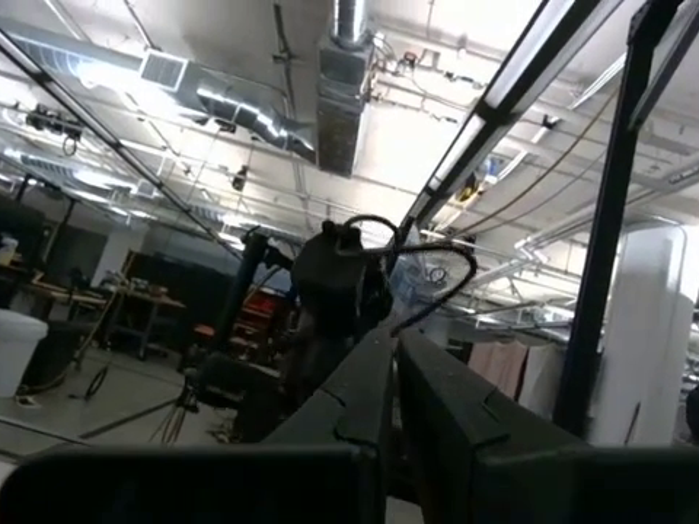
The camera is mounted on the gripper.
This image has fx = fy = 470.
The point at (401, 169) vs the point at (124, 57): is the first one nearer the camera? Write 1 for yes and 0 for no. 0
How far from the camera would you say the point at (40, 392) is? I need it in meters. about 3.91 meters
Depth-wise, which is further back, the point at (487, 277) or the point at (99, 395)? the point at (487, 277)
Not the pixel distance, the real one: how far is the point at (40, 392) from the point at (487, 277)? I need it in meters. about 4.53 meters
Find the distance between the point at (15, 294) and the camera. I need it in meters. about 4.25 meters
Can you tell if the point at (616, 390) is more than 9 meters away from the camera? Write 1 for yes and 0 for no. 0
